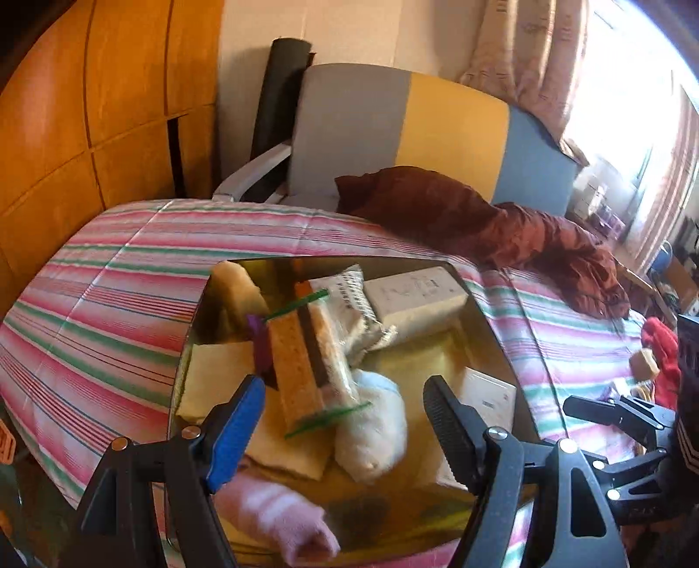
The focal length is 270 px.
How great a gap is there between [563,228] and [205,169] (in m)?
1.353

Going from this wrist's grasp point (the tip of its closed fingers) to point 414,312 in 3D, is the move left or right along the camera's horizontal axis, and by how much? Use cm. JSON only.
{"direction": "right", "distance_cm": 6.5}

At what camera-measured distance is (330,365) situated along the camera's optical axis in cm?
17.5

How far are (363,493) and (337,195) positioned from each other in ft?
3.052

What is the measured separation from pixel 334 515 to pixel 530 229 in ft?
1.511

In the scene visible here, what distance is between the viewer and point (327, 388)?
0.165 meters

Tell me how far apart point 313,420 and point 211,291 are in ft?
0.520

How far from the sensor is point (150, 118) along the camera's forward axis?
1.905ft

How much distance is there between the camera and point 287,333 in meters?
0.198

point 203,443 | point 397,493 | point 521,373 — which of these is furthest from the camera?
point 521,373

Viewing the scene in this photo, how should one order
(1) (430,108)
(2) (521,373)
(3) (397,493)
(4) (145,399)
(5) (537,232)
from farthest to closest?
1. (1) (430,108)
2. (5) (537,232)
3. (2) (521,373)
4. (4) (145,399)
5. (3) (397,493)

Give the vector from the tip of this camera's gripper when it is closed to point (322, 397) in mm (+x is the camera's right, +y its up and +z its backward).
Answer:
(-13, -23, -32)

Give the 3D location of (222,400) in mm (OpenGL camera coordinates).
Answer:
(-88, -69, -173)

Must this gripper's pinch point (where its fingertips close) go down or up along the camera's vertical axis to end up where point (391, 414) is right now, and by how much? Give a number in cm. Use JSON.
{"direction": "down", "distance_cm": 3.9}

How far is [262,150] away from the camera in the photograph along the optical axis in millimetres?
900

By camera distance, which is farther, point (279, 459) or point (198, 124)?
point (198, 124)

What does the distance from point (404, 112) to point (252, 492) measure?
996 mm

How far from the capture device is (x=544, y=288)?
0.400 m

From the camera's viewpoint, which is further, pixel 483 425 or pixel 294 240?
pixel 294 240

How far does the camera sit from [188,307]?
28.2 centimetres

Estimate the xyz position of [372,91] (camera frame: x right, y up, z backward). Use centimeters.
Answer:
(9.8, 72.7, -69.5)

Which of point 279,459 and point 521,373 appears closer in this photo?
point 279,459

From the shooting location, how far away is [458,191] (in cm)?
38.5

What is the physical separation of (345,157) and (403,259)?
705mm

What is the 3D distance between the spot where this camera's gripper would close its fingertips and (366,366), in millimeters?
130

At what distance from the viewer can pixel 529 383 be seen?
0.834 ft

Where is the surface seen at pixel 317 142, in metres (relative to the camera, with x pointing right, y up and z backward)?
(-0.092, 0.573, -0.817)
